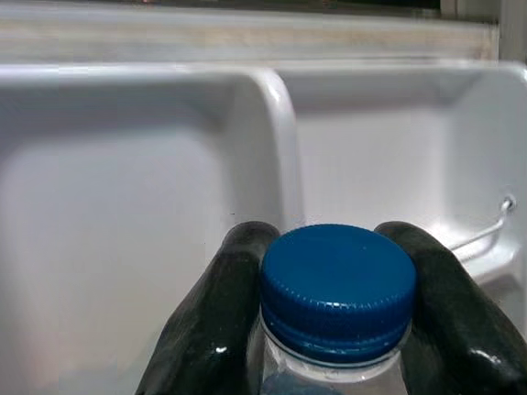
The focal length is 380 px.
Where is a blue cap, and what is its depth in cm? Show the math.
Position in the image: (339, 282)
Endpoints: (261, 285), (412, 302)
Size in pixels = sqrt((412 - 261)^2 + (302 - 285)^2) = 152 px
Real size: about 2.7 cm
Depth = focal length * real size / size in pixels = 380 * 2.7 / 152 = 6.8 cm
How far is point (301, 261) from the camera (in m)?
0.072
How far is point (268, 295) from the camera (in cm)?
6.8
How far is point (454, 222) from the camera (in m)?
0.297
